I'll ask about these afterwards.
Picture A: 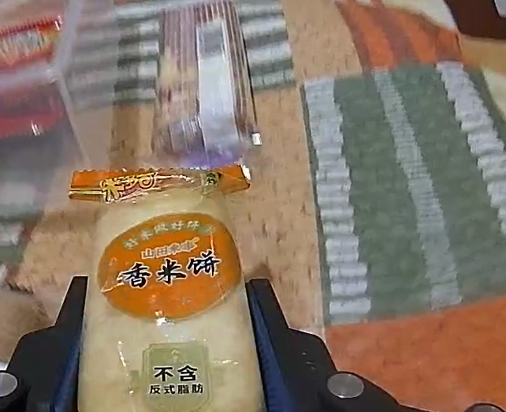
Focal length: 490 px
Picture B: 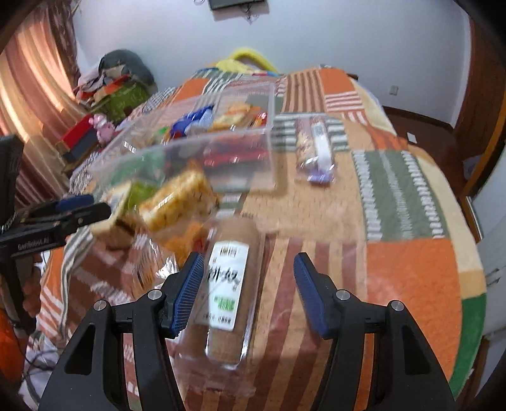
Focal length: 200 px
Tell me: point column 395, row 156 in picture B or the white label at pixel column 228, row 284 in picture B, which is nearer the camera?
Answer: white label at pixel column 228, row 284 in picture B
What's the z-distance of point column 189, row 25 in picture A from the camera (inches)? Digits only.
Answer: 10
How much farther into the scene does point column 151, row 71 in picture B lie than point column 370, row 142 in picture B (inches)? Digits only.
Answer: 43
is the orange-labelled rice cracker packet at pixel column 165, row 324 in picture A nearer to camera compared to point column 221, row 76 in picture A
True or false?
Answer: True
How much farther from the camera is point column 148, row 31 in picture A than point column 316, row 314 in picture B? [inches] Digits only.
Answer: 9
